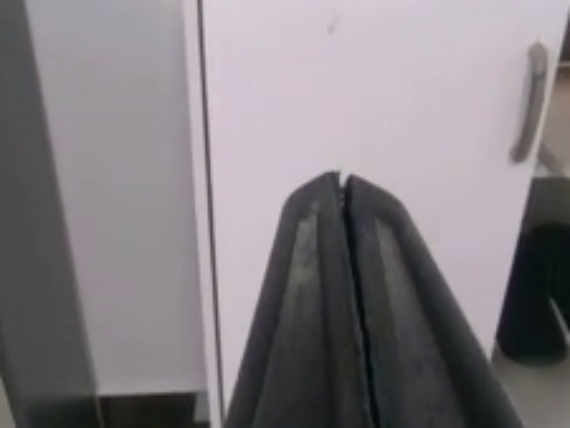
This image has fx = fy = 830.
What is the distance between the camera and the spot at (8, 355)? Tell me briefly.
Maybe 70.1 cm.

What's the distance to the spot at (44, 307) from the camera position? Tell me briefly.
It's 82.7 cm away.

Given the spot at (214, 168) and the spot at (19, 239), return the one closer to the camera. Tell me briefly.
Closer: the spot at (214, 168)

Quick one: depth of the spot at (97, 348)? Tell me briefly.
That's 106.6 cm.

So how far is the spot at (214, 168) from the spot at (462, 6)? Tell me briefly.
Roughly 19.6 cm.

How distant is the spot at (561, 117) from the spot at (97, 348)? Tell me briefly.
Looks like 63.2 cm.

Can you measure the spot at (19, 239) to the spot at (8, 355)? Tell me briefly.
It's about 10.5 cm.

